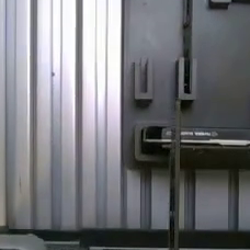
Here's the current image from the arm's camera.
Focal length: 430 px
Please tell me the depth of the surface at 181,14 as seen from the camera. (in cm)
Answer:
38.2
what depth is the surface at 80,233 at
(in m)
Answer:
0.372
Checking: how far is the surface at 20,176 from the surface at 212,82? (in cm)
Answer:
18.7
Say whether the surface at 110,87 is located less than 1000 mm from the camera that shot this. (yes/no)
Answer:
Yes.
